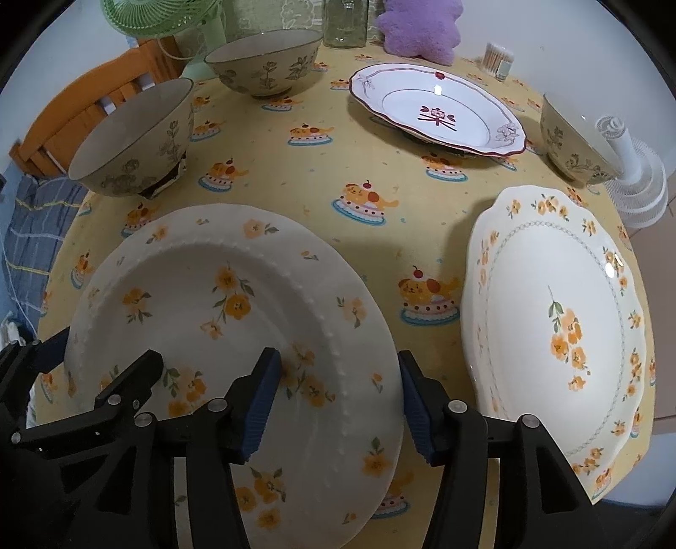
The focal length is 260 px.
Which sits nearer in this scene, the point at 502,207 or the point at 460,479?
the point at 460,479

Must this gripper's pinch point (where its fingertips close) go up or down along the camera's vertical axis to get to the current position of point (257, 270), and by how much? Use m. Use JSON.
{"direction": "up", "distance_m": 0.045}

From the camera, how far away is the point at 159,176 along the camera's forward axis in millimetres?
151

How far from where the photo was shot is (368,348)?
0.103 m

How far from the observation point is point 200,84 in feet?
0.840

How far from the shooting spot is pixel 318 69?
252mm

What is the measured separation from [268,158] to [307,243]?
11.4 centimetres

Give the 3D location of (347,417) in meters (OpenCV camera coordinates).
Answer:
(0.004, 0.051, 0.094)

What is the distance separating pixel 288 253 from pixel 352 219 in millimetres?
63

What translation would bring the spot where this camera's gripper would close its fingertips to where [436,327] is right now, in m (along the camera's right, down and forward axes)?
(0.055, -0.015, 0.009)

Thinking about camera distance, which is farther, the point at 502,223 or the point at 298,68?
the point at 298,68

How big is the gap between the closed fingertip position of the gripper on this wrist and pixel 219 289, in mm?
73

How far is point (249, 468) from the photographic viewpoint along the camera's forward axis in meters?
0.104

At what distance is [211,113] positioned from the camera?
21.8 centimetres

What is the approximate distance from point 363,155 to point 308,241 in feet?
0.368

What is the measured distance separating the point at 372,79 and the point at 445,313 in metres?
0.233

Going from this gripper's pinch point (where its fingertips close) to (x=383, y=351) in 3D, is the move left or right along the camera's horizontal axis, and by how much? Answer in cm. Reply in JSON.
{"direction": "right", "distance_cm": 1.8}

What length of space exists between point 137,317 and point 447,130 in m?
0.290

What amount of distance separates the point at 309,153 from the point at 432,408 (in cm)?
19.1

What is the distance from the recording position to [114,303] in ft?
0.375

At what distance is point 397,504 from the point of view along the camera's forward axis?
102 mm

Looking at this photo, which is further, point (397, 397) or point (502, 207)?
point (502, 207)

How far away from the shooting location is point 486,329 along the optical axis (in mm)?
122

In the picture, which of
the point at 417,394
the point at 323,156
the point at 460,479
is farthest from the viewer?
the point at 323,156

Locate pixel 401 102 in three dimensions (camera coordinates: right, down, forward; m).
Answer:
(0.066, -0.190, 0.210)

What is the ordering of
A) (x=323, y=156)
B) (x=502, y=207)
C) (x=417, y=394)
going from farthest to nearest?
(x=323, y=156) > (x=502, y=207) > (x=417, y=394)

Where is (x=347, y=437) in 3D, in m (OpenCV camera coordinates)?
(0.005, 0.058, 0.091)
